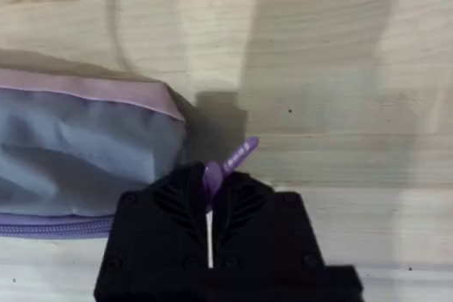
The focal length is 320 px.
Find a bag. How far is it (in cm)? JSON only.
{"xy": [47, 142], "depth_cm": 20.0}
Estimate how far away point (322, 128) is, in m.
0.21
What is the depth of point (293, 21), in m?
0.18
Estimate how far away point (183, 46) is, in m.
0.19
